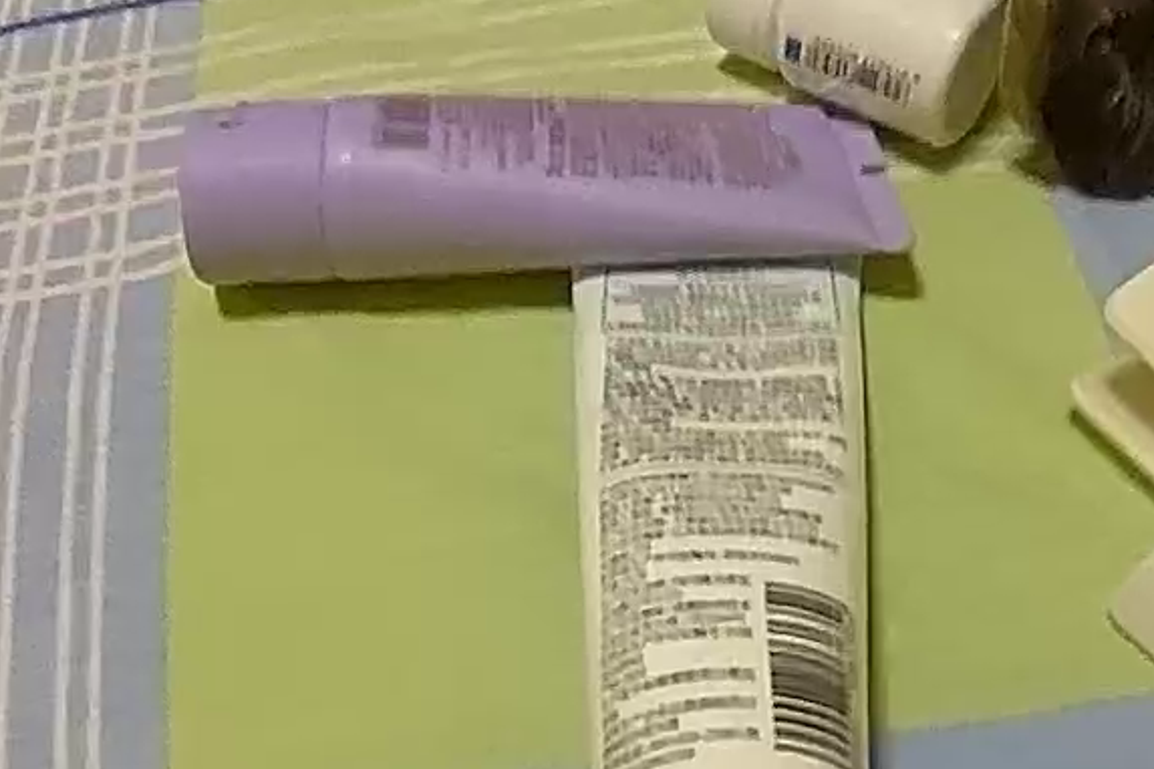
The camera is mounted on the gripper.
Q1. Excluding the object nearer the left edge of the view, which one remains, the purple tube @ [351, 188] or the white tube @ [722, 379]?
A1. The white tube.

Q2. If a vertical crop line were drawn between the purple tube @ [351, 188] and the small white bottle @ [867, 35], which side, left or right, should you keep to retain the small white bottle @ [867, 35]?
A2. Right.

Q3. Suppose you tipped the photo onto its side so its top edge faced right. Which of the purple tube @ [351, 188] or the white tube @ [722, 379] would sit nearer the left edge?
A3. The white tube.

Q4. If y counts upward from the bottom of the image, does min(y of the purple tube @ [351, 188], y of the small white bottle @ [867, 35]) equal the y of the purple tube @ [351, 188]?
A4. Yes.

